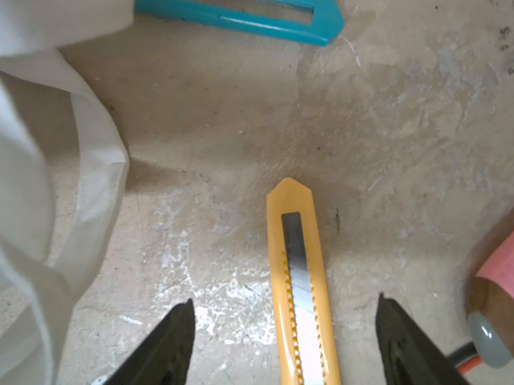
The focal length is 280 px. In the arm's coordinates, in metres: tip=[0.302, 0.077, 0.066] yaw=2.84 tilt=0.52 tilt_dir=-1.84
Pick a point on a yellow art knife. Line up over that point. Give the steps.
Yellow art knife: pixel (296, 239)
Where the gripper would land: (286, 275)
Error right in the picture ≈ 0.004 m
Error up in the picture ≈ 0.016 m
Picture right, in the arm's axes = (cos(yaw), sin(yaw)) = (cos(2.84), sin(2.84)) = (-0.955, 0.297)
Picture up, in the arm's axes = (-sin(yaw), cos(yaw)) = (-0.297, -0.955)
Move = error right × picture right + error up × picture up = 0.004 × (-0.955, 0.297) + 0.016 × (-0.297, -0.955) = (-0.009, -0.014) m
Target = tip + move = (0.302, 0.077) + (-0.009, -0.014) = (0.293, 0.063) m
Distance to move = √((-0.009)² + (-0.014)²) = 0.017 m
Lined up before the move (within 0.02 m)? 0.017 < 0.02, so yes
